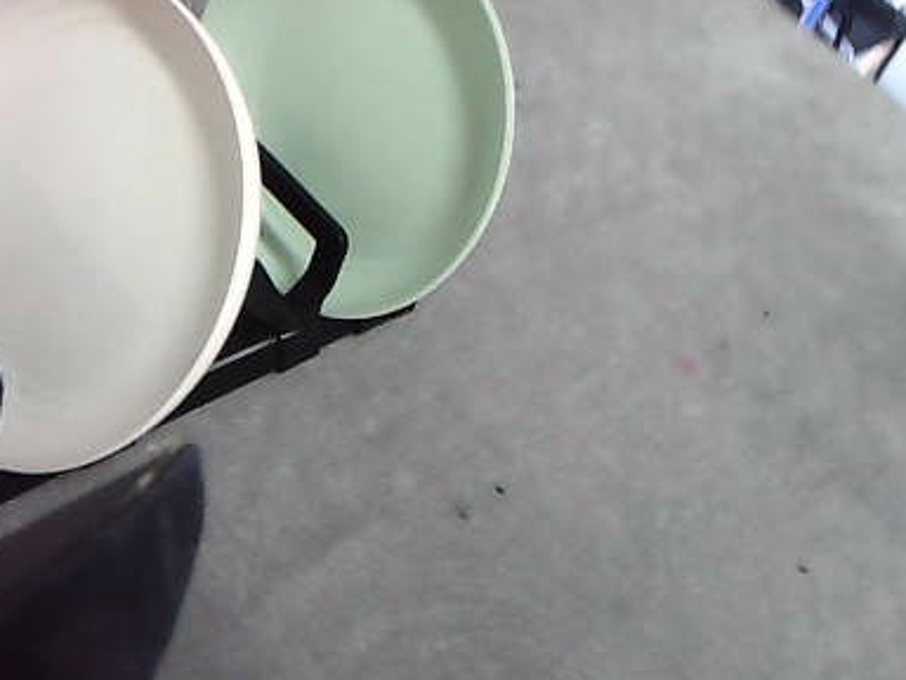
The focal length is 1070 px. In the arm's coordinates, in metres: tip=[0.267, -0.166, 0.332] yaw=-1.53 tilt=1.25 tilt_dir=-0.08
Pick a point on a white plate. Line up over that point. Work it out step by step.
White plate: pixel (60, 154)
Spot straight below the gripper: below the picture
Offset right in the picture ≈ -0.153 m
Offset up in the picture ≈ 0.293 m
Picture right, in the arm's axes = (cos(yaw), sin(yaw)) = (cos(-1.53), sin(-1.53)) = (0.041, -0.999)
Picture up, in the arm's axes = (-sin(yaw), cos(yaw)) = (0.999, 0.041)
Move = offset right × picture right + offset up × picture up = -0.153 × (0.041, -0.999) + 0.293 × (0.999, 0.041) = (0.286, 0.165) m
Goal = tip + move = (0.267, -0.166) + (0.286, 0.165) = (0.553, -0.001) m
Distance to move = √(0.286² + 0.165²) = 0.330 m
Lined up to begin with (within 0.02 m)? 0.330 ≥ 0.02, so no
